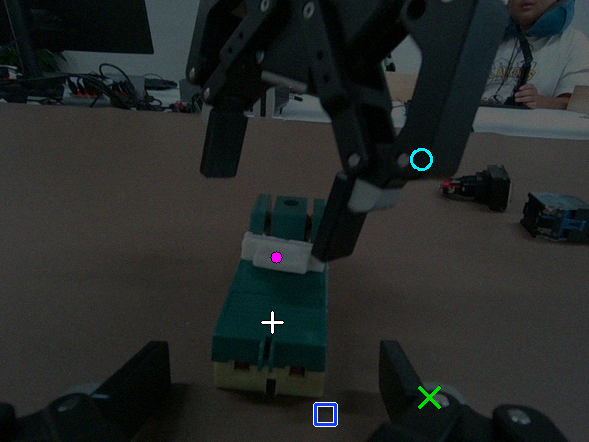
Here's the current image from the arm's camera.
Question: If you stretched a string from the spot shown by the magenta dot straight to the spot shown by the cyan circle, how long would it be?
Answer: Estimated: 7.6 centimeters.

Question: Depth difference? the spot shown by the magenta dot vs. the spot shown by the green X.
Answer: That's about 5.0 centimeters.

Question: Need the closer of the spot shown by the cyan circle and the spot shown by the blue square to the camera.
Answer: Looks like the spot shown by the cyan circle.

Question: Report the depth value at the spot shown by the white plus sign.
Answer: The depth is 14.0 centimeters.

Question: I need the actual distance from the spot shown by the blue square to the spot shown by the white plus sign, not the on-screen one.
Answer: Somewhere around 4.1 centimeters.

